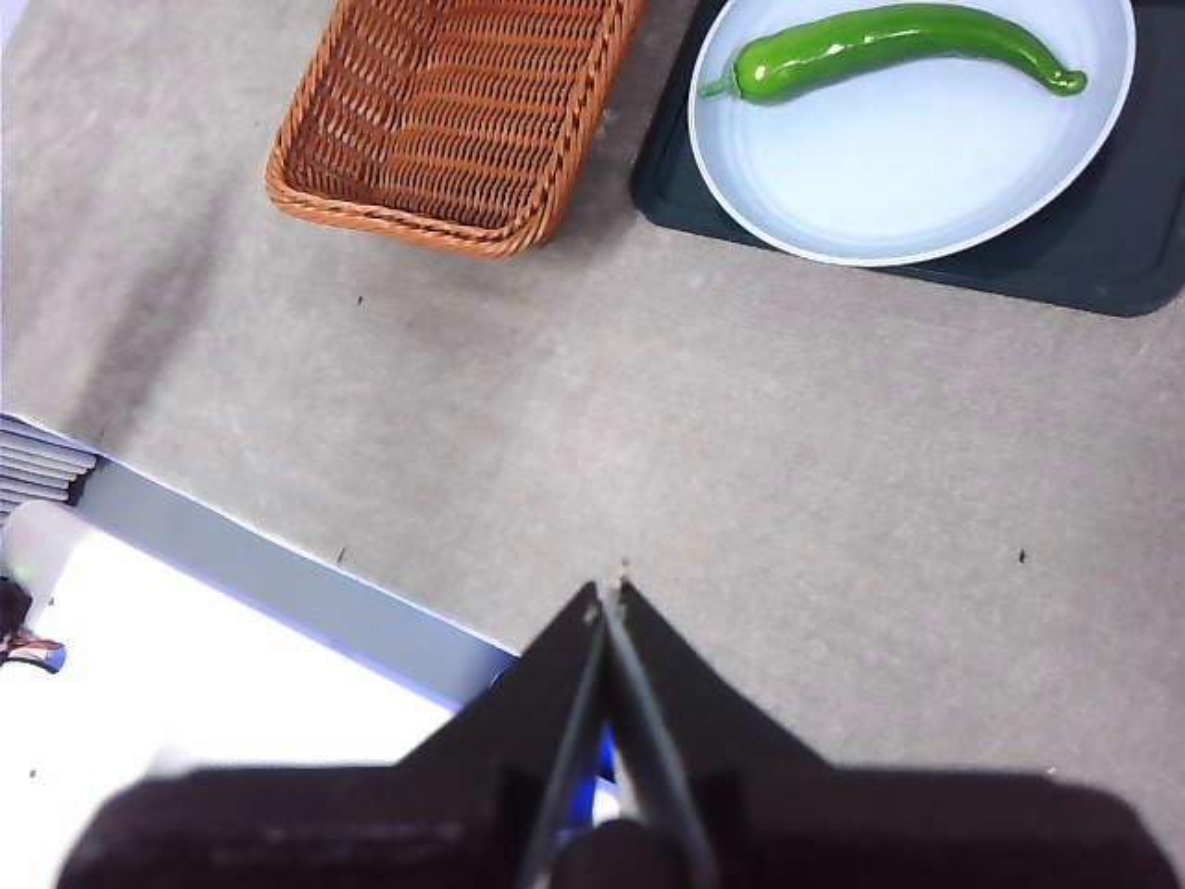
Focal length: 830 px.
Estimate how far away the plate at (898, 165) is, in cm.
37.4
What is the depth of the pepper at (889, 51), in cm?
38.0
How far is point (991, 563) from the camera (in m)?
0.359
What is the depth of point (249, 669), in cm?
48.7
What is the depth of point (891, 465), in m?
0.384
